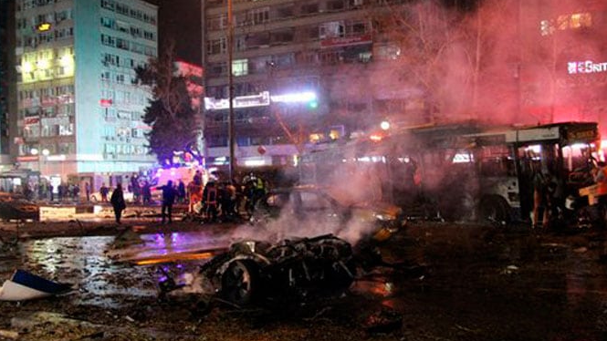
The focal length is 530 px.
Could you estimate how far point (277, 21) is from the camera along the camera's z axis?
51639 millimetres

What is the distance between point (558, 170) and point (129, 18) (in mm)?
67379

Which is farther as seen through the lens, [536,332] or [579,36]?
[579,36]

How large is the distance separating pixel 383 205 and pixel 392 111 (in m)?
34.8

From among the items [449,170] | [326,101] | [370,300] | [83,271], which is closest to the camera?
[370,300]

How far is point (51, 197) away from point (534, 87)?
3423 centimetres

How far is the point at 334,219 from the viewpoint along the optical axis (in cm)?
1075

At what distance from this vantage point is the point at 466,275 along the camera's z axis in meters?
8.35

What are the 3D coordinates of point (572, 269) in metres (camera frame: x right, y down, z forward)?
(4.43, 1.63, 8.72)

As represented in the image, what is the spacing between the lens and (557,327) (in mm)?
5441

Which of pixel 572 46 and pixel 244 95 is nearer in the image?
pixel 572 46

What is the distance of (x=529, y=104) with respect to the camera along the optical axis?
30473mm

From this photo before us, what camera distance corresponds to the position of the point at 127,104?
231 feet

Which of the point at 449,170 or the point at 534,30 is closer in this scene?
the point at 449,170

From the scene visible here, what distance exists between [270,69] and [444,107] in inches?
1062

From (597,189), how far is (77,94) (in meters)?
62.6

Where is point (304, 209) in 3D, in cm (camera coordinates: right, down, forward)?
(2, 82, 1124)

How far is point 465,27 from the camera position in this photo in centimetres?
2536

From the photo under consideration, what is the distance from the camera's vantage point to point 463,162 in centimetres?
1549

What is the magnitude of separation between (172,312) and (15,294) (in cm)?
242

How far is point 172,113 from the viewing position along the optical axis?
175 feet

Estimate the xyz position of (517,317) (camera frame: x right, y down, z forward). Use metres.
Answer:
(2.36, 1.63, 5.84)

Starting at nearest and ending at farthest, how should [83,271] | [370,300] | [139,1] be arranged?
[370,300] → [83,271] → [139,1]
